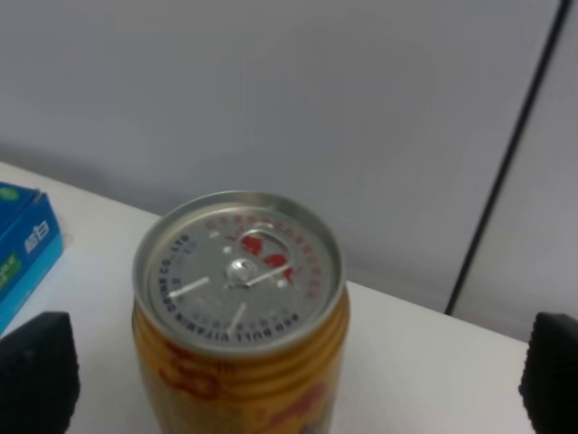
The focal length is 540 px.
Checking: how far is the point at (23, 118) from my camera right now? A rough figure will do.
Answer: That's 12 inches.
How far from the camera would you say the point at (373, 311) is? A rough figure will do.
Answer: The point at (373, 311) sits about 9 inches away.
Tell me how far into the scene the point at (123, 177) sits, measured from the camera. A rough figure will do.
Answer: Looks like 12 inches.
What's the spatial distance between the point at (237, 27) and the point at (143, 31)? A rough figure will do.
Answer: I get 2 inches.
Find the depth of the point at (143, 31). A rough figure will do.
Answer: About 9 inches.
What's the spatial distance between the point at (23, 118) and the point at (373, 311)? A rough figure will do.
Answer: I get 9 inches.
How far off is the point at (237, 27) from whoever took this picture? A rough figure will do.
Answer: 9 inches or so.
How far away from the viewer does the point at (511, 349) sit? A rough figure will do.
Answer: It's about 9 inches away.
